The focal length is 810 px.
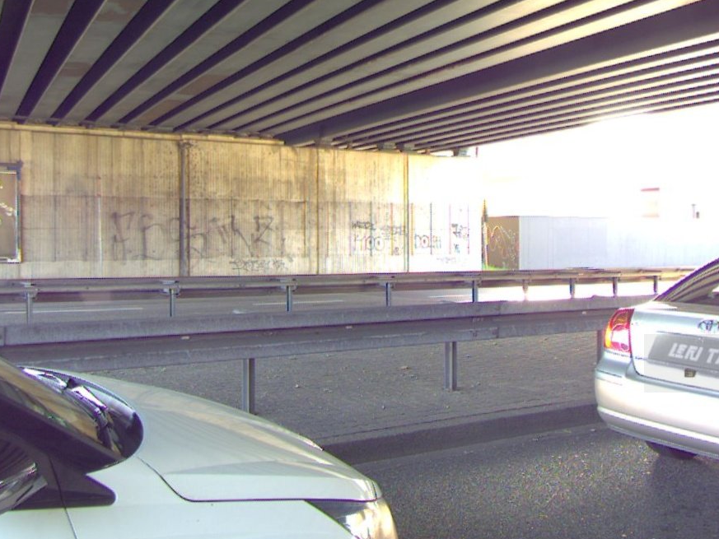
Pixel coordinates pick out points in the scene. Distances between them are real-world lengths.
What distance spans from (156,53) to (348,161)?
1308 cm

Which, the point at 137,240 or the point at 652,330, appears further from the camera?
the point at 137,240

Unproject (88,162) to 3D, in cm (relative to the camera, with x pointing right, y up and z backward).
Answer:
(-868, 330, -2508)

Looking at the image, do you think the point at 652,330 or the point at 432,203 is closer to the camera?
the point at 652,330

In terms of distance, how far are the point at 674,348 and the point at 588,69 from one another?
53.2 ft

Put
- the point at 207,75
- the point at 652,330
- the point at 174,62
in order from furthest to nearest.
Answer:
the point at 207,75 → the point at 174,62 → the point at 652,330

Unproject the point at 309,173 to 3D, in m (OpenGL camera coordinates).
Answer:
(-1.91, 3.47, -29.99)

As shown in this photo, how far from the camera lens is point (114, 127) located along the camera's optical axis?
25.8 m

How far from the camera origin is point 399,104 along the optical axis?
25.9 meters

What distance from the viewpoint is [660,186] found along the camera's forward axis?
71.0 meters

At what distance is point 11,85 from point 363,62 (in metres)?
9.22

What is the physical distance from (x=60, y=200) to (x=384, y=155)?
42.5 feet

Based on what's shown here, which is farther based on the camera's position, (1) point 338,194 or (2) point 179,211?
(1) point 338,194

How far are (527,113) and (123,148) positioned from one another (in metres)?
13.5

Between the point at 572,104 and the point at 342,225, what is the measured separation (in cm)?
947

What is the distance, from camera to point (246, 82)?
20.1 meters

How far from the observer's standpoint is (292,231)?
29756 millimetres

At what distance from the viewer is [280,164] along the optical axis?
2929 cm

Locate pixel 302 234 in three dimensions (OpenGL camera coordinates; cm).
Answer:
(-216, 126, -2993)

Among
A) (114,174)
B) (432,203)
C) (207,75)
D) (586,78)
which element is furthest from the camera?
(432,203)

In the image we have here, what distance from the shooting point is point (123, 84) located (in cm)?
2259

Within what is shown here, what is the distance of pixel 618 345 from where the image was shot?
519 cm

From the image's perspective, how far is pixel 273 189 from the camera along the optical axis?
29.2 metres
